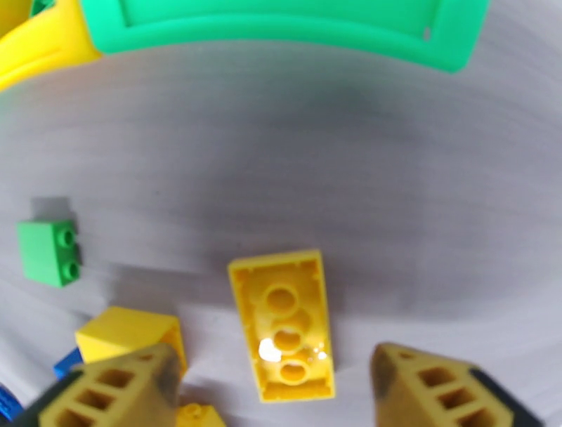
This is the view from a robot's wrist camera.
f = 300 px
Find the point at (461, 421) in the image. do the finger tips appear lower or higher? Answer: higher
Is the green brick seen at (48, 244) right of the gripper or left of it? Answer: left
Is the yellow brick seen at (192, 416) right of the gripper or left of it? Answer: left
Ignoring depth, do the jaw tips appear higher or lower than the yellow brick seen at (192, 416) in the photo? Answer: higher
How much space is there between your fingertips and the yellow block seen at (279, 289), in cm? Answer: 2.5 cm
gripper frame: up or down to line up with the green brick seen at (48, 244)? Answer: up
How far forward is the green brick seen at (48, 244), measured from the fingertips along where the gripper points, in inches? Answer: 1.2 in
